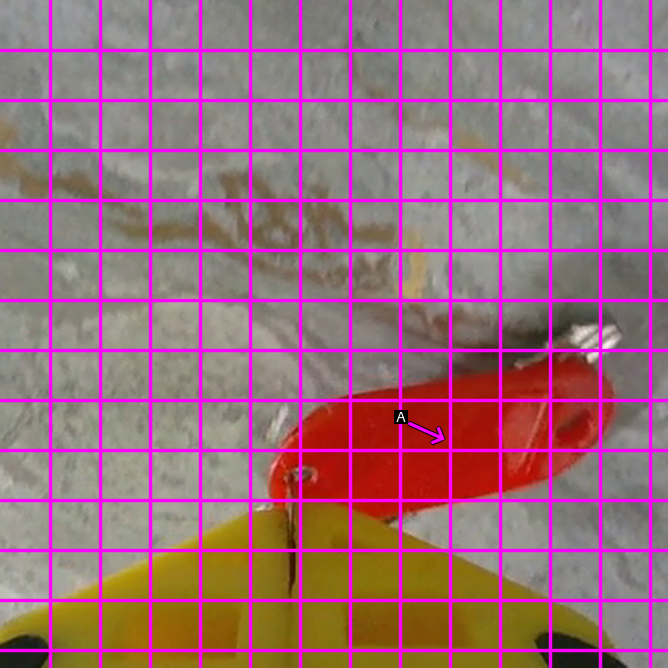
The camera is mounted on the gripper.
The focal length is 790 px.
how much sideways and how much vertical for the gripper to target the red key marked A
2.0 cm right, 0.5 cm up

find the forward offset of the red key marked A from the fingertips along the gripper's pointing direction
About 1.4 cm

